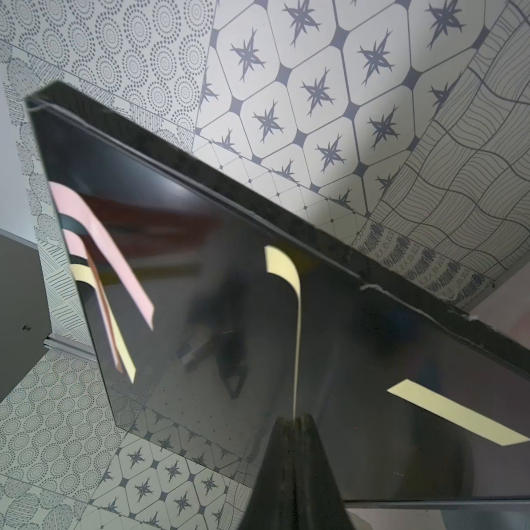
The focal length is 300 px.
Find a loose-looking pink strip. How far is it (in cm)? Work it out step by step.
Pixel: (70, 204)
Edges: (52, 181), (153, 310)
Size in the image = sqrt((153 - 52)^2 + (310 - 181)^2) = 164 px
Actual size: about 8.0 cm
Depth = focal length * actual size / size in the image = 300 * 8.0 / 164 = 14.6 cm
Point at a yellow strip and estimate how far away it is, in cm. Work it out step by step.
Pixel: (408, 389)
Edges: (396, 384), (518, 443)
Size in the image = sqrt((518 - 396)^2 + (443 - 384)^2) = 136 px
Actual size: about 7.7 cm
Depth = focal length * actual size / size in the image = 300 * 7.7 / 136 = 17.0 cm
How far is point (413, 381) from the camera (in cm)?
15.4
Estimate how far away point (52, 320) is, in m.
0.929
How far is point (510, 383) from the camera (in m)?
0.133
